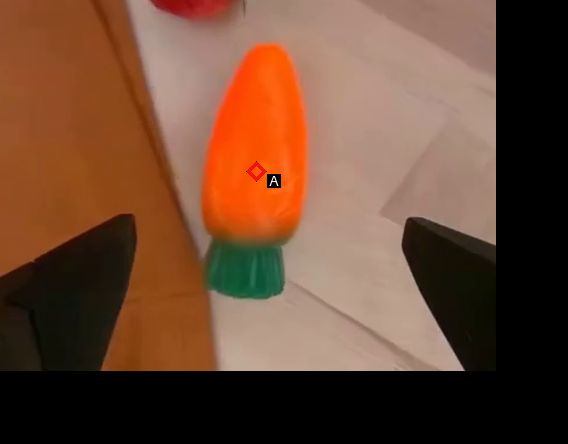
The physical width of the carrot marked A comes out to 3.5 centimetres.
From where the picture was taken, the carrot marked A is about 12.4 centimetres away.
